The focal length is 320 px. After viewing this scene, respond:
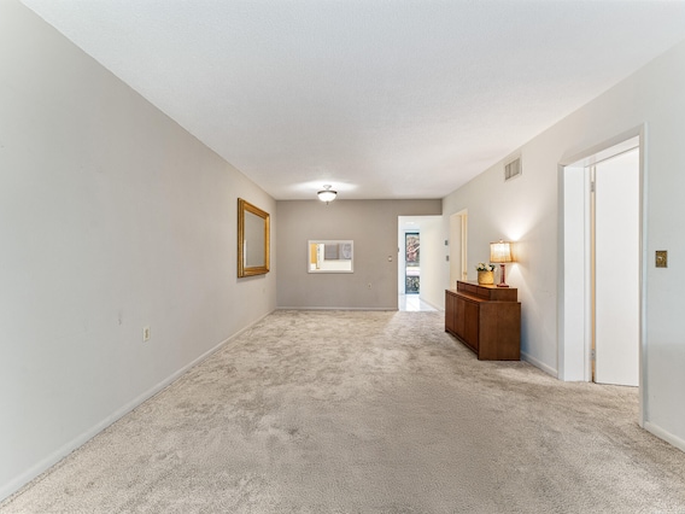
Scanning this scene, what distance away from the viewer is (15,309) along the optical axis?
169 cm

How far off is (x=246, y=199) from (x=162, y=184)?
244 centimetres

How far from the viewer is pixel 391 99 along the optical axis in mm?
2736

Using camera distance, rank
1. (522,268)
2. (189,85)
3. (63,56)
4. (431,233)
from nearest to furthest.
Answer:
(63,56) → (189,85) → (522,268) → (431,233)

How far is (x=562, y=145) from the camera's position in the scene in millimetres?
3149

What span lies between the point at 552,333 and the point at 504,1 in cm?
301

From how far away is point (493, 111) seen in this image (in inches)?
117

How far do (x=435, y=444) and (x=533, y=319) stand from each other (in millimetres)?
2320

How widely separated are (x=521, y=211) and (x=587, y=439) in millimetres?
2574

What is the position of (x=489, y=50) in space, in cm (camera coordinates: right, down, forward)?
(94, -133, 208)

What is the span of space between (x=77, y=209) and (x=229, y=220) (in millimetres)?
2620

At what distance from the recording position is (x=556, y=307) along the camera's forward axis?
3286 mm

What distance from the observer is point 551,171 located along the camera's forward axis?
3334mm

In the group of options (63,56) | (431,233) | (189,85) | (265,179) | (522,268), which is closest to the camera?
(63,56)

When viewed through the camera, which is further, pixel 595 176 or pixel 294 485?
pixel 595 176

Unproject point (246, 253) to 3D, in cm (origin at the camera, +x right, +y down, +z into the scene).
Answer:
(-159, -5, 538)

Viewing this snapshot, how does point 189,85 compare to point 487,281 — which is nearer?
point 189,85

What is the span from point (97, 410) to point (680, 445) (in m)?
3.79

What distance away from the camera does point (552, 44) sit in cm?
202

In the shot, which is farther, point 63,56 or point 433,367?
point 433,367

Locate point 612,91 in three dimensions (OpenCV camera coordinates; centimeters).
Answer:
(215, -132, 256)

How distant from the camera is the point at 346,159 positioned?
4410 mm

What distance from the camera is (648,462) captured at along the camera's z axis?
1885 mm
